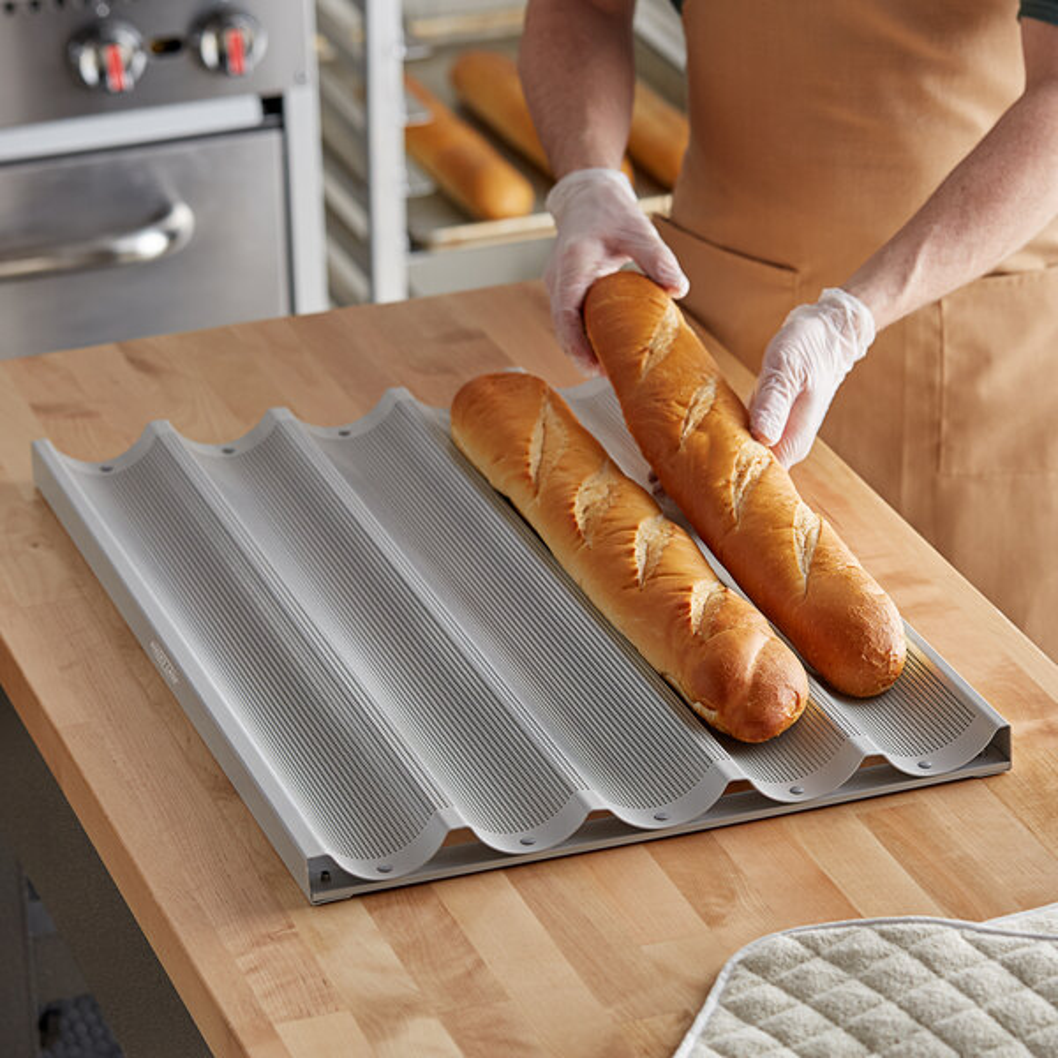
estimated depth of the white latex glove @ (598, 249) (m)	2.22
range the bread loaf on rack @ (739, 491) to the metal baking pan @ (443, 656) (m)	0.25
camera range to the metal baking pan @ (443, 656) (m)	1.91
range to the spot at pixel (64, 593) (m)	2.00
line length the spot at pixel (62, 387) to the white latex glove @ (598, 249) (m)	0.43
the spot at pixel (473, 469) behind the spot at pixel (261, 819) (depth) (m)	0.30
